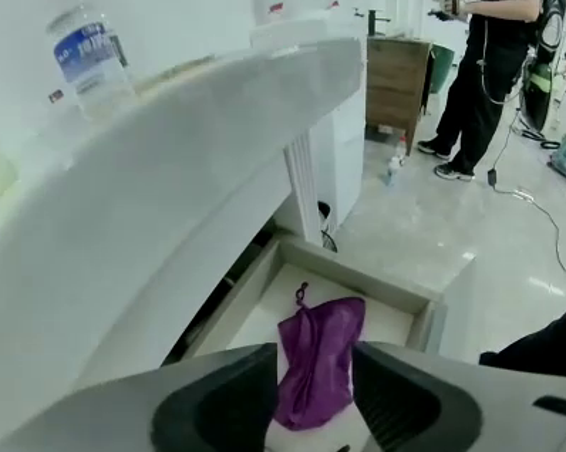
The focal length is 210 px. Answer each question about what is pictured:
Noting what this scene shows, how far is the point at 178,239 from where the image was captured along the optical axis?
0.09 m

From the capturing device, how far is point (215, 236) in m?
0.17

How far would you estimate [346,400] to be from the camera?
7.29 inches

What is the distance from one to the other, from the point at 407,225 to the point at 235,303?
1003 millimetres

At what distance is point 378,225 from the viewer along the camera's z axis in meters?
1.01

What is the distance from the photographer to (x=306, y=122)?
136 mm

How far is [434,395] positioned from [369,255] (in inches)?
36.89

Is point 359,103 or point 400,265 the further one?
point 400,265

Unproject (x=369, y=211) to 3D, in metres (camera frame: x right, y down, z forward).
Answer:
(0.458, -0.085, 1.087)

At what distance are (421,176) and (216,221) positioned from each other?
1.42 m

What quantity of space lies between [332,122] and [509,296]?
1060mm

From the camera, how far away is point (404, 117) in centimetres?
117.3

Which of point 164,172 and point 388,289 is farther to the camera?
point 388,289

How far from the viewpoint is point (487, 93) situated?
75.8 centimetres

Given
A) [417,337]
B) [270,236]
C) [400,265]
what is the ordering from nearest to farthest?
[417,337]
[270,236]
[400,265]

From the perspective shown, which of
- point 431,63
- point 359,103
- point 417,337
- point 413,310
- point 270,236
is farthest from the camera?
point 431,63

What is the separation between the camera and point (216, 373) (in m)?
0.07

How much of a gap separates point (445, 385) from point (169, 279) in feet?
0.53

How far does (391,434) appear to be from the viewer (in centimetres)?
6.2

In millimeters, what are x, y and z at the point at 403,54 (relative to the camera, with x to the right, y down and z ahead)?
(630, -986, 913)

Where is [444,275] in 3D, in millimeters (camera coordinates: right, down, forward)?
(702, 212, 762)

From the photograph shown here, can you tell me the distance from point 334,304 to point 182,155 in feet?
0.76

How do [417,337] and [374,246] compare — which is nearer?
[417,337]
